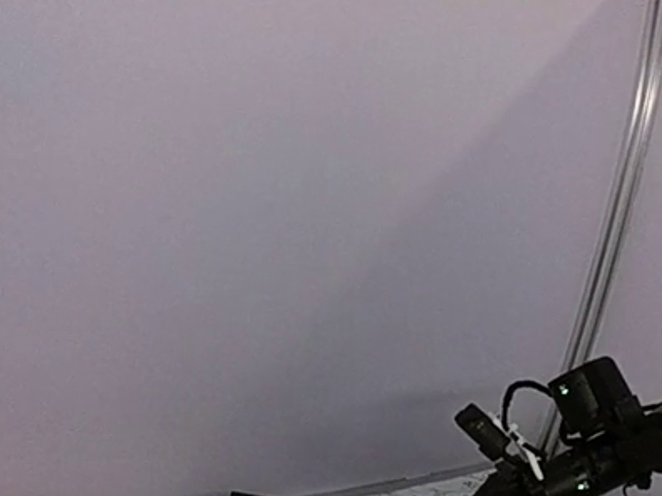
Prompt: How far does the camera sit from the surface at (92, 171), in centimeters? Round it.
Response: about 52 centimeters

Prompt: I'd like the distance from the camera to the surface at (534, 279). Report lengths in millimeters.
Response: about 800 millimeters

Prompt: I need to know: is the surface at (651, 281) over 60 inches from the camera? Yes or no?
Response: no

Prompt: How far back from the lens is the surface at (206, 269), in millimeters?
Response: about 597 millimeters

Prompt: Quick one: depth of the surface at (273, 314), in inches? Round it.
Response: about 25 inches

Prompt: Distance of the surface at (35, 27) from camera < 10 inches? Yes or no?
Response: no

